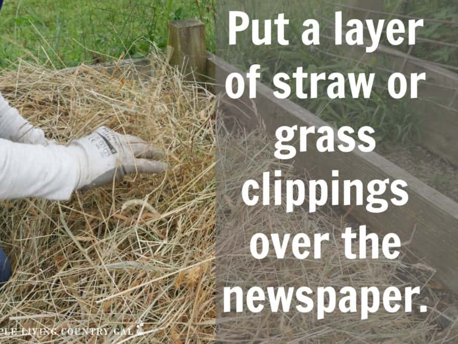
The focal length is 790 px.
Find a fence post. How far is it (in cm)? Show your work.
Position in the image: (189, 48)
Opposite edges: (182, 19), (195, 79)
Span in pixels = √((195 - 182)² + (79 - 19)²) = 61 px
True span ≈ 15.0 cm
Distance = focal length · true span / span in pixels = 790 · 15.0 / 61 = 194.3 cm
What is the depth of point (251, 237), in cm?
154.0
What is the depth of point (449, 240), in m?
1.44
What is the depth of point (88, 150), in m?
1.42
